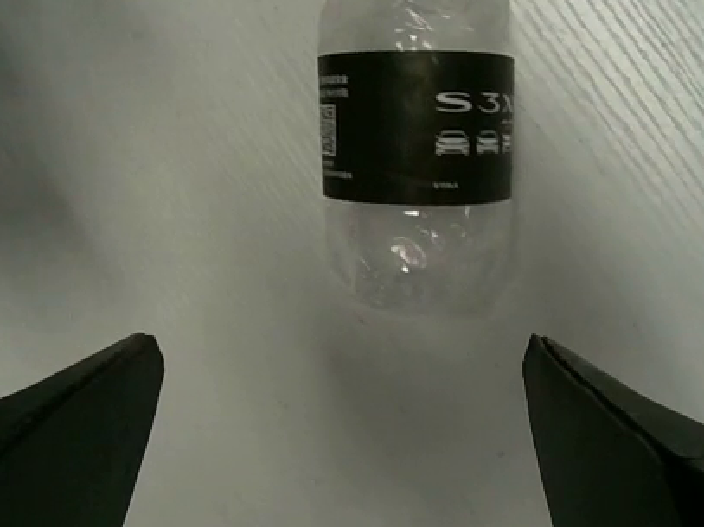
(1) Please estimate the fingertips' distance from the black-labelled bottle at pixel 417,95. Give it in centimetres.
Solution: 7.6
